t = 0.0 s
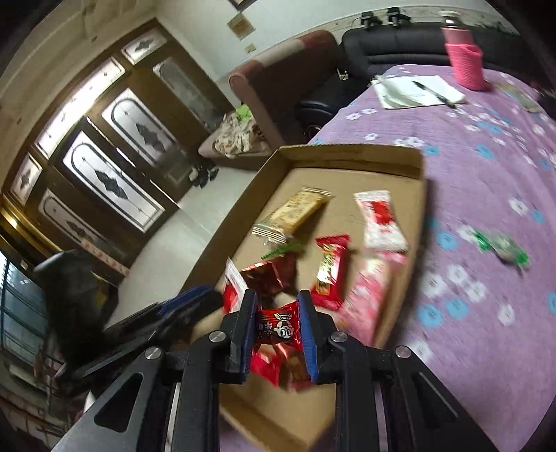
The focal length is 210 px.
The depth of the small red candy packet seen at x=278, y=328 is 105 millimetres.
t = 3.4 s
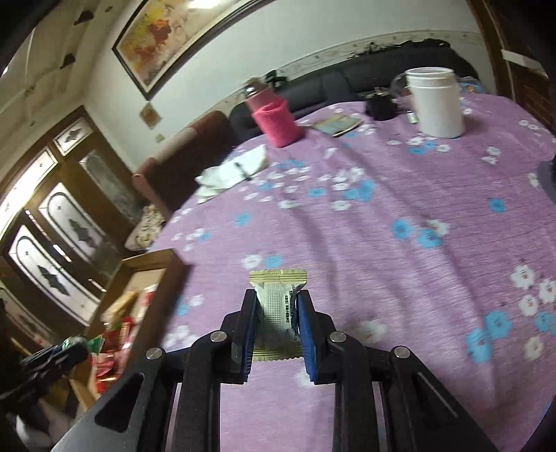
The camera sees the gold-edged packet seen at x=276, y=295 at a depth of 117 millimetres.
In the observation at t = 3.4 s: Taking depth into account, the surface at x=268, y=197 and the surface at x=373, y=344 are 262 millimetres apart.
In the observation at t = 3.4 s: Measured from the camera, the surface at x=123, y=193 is 2599 millimetres away.
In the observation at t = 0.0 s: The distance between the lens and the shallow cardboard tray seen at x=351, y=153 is 233 millimetres.
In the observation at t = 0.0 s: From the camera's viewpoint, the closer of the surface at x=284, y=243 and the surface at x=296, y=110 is the surface at x=284, y=243.
